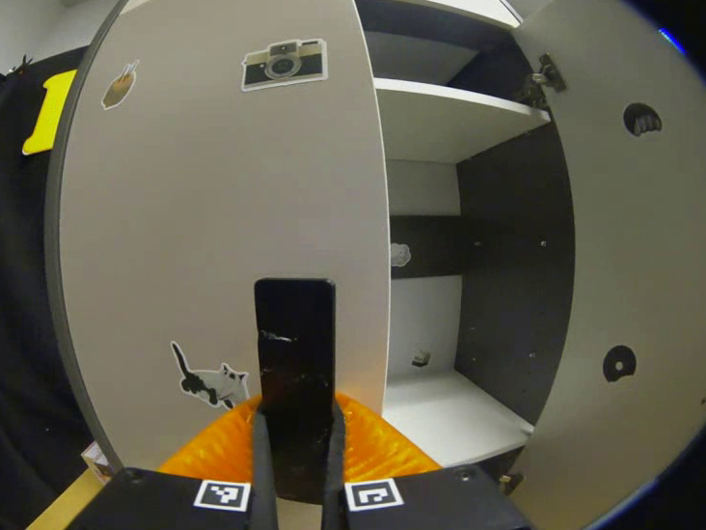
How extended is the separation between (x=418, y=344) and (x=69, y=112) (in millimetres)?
645

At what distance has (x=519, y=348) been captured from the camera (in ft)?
1.281

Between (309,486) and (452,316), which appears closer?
(309,486)

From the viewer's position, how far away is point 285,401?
0.390 ft

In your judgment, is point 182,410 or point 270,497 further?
point 182,410

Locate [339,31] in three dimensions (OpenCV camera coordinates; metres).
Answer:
(-0.001, -0.172, 0.149)

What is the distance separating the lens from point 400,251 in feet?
1.765

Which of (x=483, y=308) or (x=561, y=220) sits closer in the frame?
(x=561, y=220)

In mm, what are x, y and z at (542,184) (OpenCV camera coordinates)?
(241, -110, 324)

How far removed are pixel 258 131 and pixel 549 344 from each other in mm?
399

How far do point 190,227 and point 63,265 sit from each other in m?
0.142

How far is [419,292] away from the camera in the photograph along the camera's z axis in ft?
1.821

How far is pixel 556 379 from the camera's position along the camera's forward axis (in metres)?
0.282

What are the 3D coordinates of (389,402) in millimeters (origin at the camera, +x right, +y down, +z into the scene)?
(68, 260, 480)

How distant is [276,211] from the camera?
0.512 feet

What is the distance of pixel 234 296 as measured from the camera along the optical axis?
16.1 centimetres

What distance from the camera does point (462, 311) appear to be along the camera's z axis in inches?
22.21

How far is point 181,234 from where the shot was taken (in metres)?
0.161

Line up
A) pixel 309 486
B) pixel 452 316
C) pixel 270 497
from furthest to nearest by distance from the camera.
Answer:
pixel 452 316, pixel 309 486, pixel 270 497

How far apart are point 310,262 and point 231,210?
0.175 ft

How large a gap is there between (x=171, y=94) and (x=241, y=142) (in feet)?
0.262

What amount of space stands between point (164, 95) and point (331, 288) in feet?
0.620

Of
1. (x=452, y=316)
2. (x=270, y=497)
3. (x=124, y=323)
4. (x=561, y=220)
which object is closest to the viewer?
(x=270, y=497)
